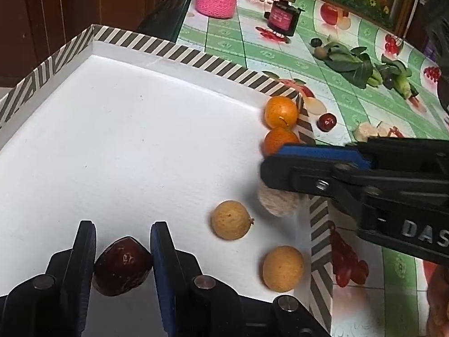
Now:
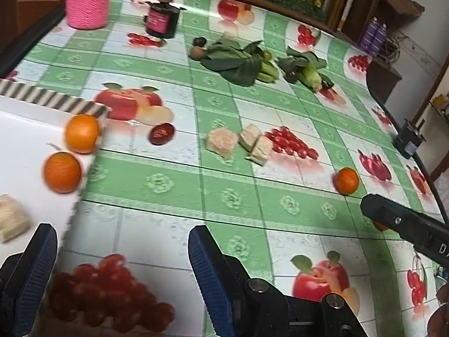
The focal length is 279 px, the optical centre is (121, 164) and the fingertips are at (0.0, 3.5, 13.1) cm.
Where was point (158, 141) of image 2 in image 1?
[327, 128]
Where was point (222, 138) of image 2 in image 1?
[367, 131]
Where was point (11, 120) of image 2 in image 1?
[204, 94]
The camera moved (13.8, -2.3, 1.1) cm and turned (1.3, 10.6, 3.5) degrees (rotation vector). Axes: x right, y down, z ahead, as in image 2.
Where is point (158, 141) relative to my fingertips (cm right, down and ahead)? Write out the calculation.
In image 1: (327, 128)
Lens distortion: too large to triangulate
Depth ≈ 26.7 cm
Right of the camera = (x - centre x) · depth / focal length = (158 - 121) · 26.7 / 279 = 3.5 cm
Down from the camera = (y - centre y) · depth / focal length = (141 - 164) · 26.7 / 279 = -2.2 cm
From the fingertips = (right, down, depth) - fingertips = (3.5, -2.2, 26.7) - (0.0, 3.5, 13.1) = (3.5, -5.7, 13.6) cm
Would closing now pinch that exact spot? no
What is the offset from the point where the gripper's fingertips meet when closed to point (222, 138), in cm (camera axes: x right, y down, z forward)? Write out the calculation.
In image 1: (367, 131)
Lens distortion: too large to triangulate
Depth ≈ 26.7 cm
Right of the camera ≈ 10.1 cm
Down from the camera ≈ -2.7 cm
From the fingertips = (right, down, depth) - fingertips = (10.1, -2.7, 26.7) - (0.0, 3.5, 13.1) = (10.1, -6.2, 13.6) cm
Would closing now pinch that exact spot? no
